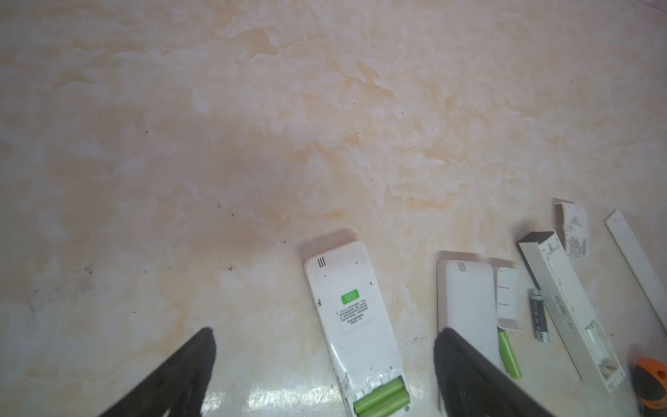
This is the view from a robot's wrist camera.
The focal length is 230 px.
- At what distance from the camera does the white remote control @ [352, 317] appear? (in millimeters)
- About 187 mm.
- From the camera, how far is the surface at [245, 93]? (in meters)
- About 0.212 m.
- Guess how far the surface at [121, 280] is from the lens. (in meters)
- About 0.172 m.
